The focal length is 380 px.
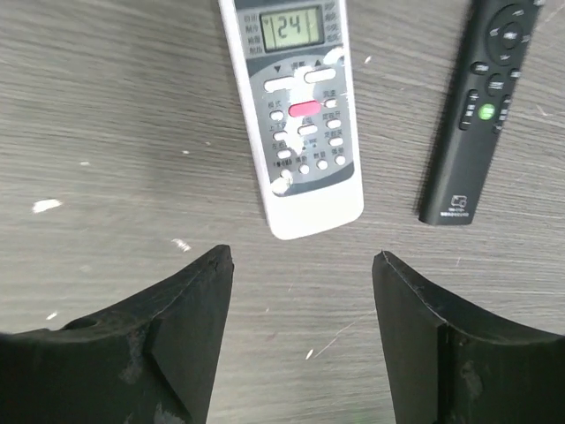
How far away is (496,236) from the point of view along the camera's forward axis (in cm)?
26.9

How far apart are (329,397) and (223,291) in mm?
202

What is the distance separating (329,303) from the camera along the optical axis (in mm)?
253

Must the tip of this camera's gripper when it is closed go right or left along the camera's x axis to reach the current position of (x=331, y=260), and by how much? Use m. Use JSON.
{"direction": "right", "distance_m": 0.023}

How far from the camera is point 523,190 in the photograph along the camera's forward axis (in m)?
0.26

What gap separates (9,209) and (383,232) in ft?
0.65

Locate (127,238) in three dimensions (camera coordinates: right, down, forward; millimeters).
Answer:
(-79, 13, 200)

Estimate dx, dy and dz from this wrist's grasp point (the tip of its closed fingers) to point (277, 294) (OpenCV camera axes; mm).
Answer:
(-10, 34, 89)

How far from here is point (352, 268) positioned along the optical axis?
0.25m

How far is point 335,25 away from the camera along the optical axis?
168 millimetres

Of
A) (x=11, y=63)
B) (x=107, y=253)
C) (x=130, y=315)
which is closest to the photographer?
(x=130, y=315)

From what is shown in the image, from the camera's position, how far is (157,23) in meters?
0.17

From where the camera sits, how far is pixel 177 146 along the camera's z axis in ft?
0.62

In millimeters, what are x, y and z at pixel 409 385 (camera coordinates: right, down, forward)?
(32, 44, 93)

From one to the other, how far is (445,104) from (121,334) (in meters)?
0.21

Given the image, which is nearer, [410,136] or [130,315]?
[130,315]

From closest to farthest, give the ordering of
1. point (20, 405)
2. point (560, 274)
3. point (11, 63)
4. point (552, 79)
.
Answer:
point (20, 405), point (11, 63), point (552, 79), point (560, 274)

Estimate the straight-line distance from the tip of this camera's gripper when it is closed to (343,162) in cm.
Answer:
6.6

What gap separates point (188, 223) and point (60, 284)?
0.232ft

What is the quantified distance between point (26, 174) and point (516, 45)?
250 mm

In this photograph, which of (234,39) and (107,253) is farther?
(107,253)

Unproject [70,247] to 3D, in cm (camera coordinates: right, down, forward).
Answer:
(-10.4, 1.8, 19.5)

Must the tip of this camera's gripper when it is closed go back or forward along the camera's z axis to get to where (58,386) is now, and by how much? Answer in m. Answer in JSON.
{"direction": "back", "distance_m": 0.096}

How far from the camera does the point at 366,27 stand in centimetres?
18.7

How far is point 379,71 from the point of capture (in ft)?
0.65

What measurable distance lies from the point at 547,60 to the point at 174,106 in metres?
0.22

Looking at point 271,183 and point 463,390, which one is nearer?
point 463,390
